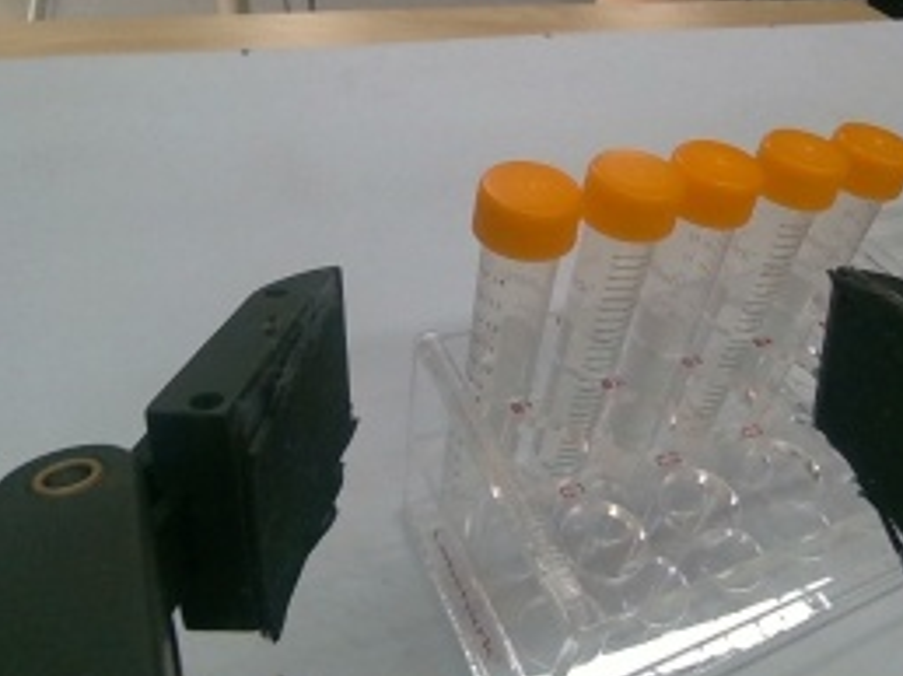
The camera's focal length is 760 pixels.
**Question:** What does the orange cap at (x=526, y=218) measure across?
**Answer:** The orange cap at (x=526, y=218): about 2.0 cm.

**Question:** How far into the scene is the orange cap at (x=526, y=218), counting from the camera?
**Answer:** Roughly 14.2 cm.

